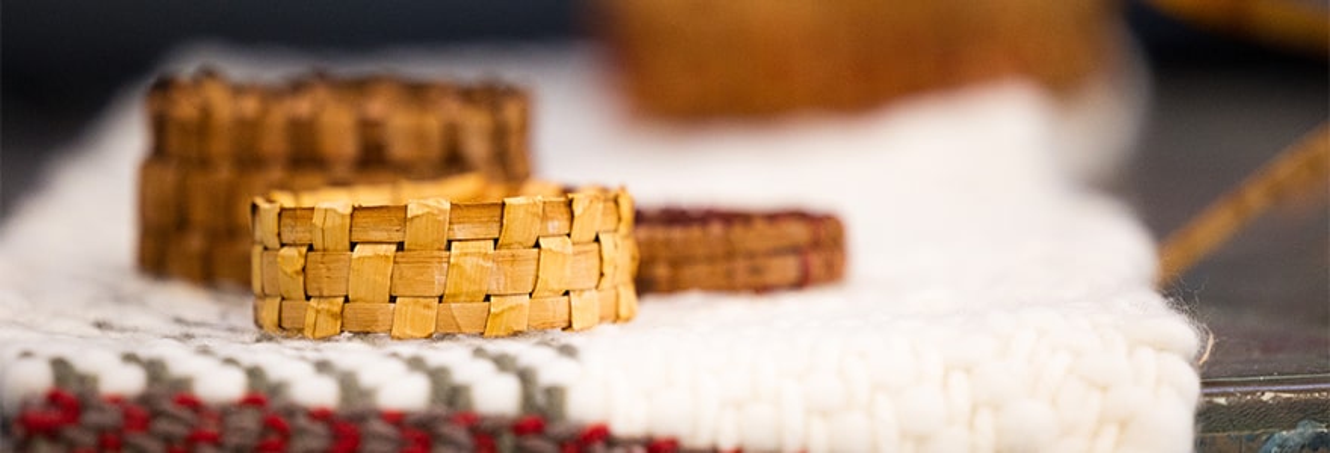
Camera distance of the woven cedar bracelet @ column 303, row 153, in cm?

Its depth is about 45.0 cm.

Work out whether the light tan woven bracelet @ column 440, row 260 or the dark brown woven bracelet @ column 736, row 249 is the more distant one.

The dark brown woven bracelet is further.

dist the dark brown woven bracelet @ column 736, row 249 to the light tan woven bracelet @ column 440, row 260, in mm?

About 79 mm apart.

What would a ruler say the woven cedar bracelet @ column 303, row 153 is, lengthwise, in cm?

It measures roughly 7.7 cm.

